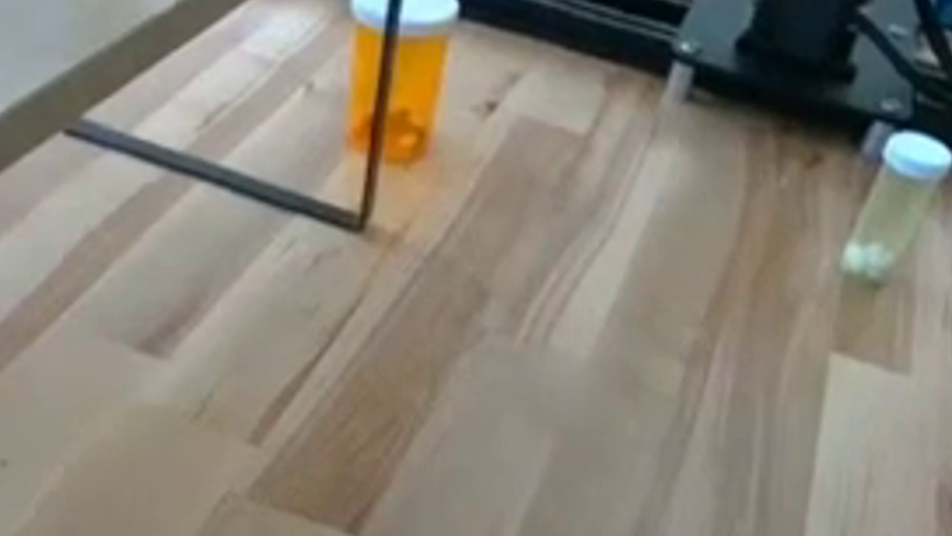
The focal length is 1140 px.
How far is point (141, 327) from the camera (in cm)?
40.6
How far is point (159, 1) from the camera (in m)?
0.27
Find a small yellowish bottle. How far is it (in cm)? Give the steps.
Pixel: (918, 159)
Edges: (858, 276), (927, 138)
Span in the image = √((927 − 858)² + (276 − 138)²) = 154 px
True span ≈ 6.4 cm
Depth = focal length × true span ÷ span in the image = 1140 × 6.4 ÷ 154 = 47.4 cm
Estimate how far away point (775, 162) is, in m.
0.58
